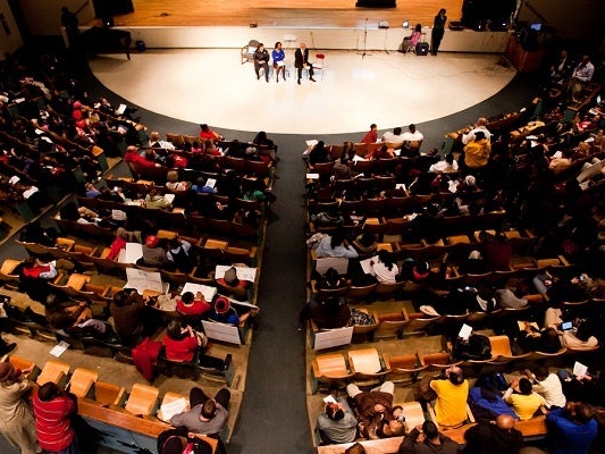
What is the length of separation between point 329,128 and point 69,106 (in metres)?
6.67

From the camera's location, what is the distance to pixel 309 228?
7.73 m

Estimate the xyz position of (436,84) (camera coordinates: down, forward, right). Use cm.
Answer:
(-437, 1314, 409)

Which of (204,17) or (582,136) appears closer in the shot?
(582,136)

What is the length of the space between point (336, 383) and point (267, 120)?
782 cm

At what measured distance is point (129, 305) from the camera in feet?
18.2

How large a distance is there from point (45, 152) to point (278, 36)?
8.75 metres

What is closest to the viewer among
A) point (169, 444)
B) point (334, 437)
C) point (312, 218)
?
point (169, 444)

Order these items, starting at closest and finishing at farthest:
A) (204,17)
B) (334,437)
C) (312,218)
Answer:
1. (334,437)
2. (312,218)
3. (204,17)

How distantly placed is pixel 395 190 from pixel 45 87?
10.3 metres

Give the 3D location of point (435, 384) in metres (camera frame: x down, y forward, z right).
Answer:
(1.84, 5.01, 1.55)

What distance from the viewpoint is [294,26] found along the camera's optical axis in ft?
47.7

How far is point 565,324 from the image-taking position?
5.95m

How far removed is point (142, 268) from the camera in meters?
6.47

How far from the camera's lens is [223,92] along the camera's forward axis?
12746mm

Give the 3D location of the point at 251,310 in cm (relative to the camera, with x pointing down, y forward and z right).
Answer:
(122, 617, -75)

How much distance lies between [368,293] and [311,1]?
14174 mm

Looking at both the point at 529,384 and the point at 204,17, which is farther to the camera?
the point at 204,17

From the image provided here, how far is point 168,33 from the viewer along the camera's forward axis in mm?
14785

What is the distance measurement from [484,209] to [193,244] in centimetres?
514

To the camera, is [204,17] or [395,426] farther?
[204,17]

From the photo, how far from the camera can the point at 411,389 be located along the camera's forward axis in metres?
5.84

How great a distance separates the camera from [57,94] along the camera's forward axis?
37.8 feet
